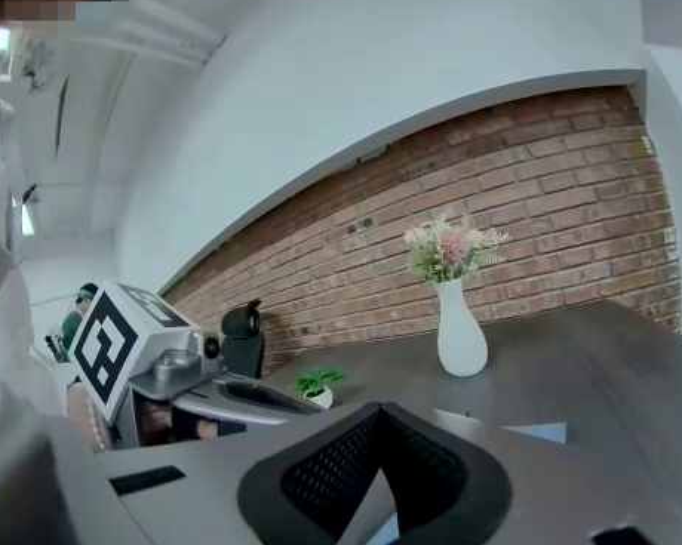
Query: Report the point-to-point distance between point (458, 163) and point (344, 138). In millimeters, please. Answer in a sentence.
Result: The distance is about 380 mm.
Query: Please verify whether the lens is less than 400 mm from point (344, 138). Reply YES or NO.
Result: NO
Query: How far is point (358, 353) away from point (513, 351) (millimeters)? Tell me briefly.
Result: Somewhere around 508 mm.
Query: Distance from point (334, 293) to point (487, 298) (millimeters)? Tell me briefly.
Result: About 586 mm apart.
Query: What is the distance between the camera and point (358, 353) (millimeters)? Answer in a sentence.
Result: That's 762 mm.
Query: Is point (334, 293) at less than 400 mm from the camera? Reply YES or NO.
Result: NO
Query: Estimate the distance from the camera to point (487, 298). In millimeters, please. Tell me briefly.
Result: Approximately 616 mm.
